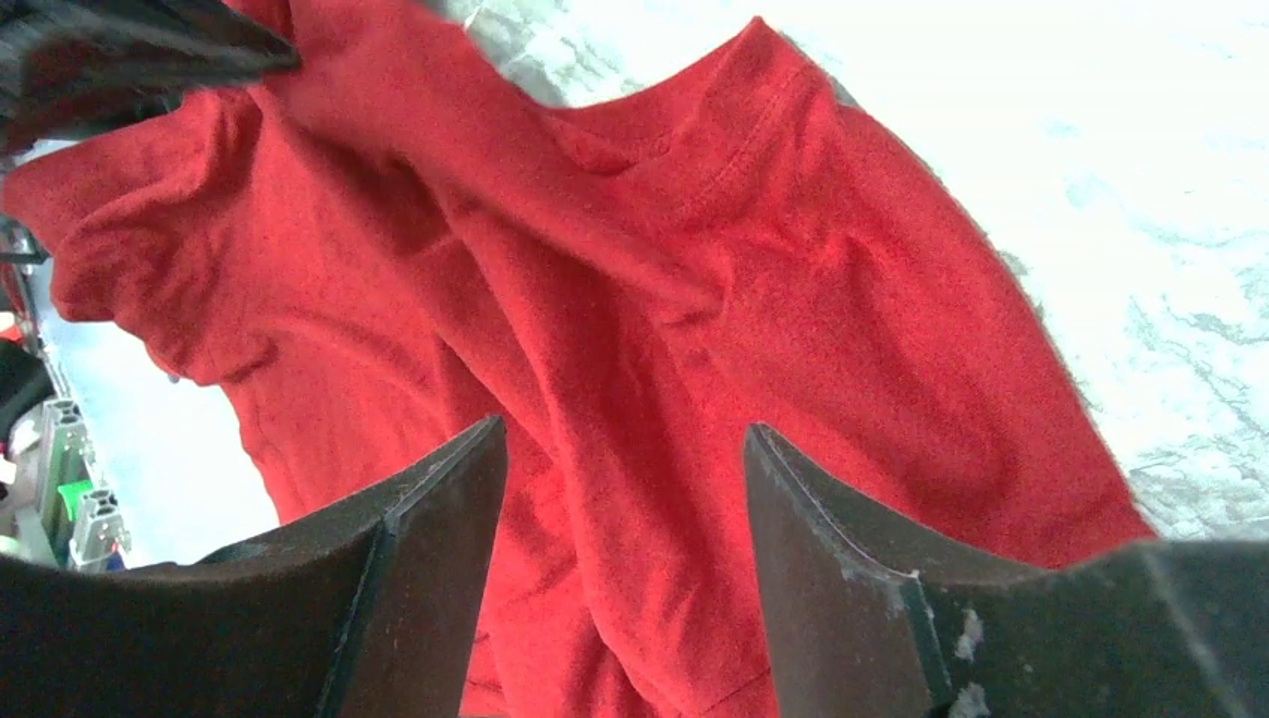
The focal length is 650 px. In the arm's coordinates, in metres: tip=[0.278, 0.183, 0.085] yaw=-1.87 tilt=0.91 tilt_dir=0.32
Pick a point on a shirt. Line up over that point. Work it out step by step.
Shirt: pixel (412, 253)
Going straight down, the gripper lands at: (750, 388)
Gap right in the image ≈ -0.149 m
Gap up in the image ≈ 0.040 m
Image right, in the arm's axes = (cos(yaw), sin(yaw)) = (cos(-1.87), sin(-1.87)) = (-0.295, -0.956)
Image up, in the arm's axes = (-sin(yaw), cos(yaw)) = (0.956, -0.295)
Move = gap right · image right + gap up · image up = -0.149 · (-0.295, -0.956) + 0.040 · (0.956, -0.295) = (0.082, 0.131) m
Target = tip + move = (0.278, 0.183) + (0.082, 0.131) = (0.360, 0.314) m
Distance to move = √(0.082² + 0.131²) = 0.155 m
Lined up before the move (within 0.02 m)? 0.155 ≥ 0.02, so no
